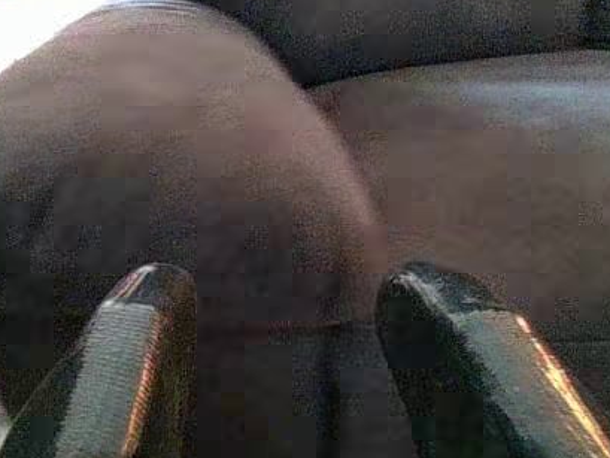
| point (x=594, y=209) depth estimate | 457 millimetres |
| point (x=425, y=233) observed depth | 440 millimetres |
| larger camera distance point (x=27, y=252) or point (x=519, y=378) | point (x=27, y=252) |
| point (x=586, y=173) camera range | 486 millimetres |
